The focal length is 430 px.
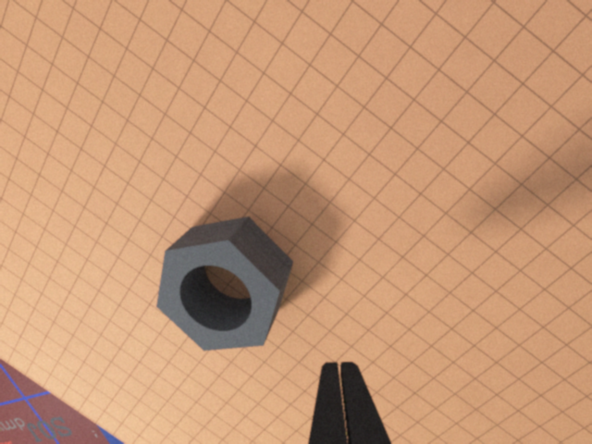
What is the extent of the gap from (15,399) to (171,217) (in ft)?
0.468

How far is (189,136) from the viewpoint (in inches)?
5.54

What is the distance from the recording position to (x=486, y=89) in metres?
0.118

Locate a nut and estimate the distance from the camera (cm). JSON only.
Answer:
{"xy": [213, 306], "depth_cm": 15.3}

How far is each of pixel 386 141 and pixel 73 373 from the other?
17.2 centimetres

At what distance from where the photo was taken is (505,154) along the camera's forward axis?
0.403ft

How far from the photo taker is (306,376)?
0.168 m

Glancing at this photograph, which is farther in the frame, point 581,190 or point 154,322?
point 154,322

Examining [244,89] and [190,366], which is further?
[190,366]

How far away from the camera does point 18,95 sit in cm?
14.8

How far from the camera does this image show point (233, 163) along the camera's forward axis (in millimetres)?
141

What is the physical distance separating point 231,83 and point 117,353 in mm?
126

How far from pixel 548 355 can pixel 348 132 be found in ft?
0.330

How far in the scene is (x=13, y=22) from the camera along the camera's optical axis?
13.9 centimetres

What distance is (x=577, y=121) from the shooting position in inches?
4.56

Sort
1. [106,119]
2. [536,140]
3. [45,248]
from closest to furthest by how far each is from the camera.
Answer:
[536,140]
[106,119]
[45,248]

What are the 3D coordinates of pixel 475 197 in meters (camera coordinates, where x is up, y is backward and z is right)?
(0.007, -0.129, 0.054)

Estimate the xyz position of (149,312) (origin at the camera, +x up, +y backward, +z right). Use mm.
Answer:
(-36, -172, -59)
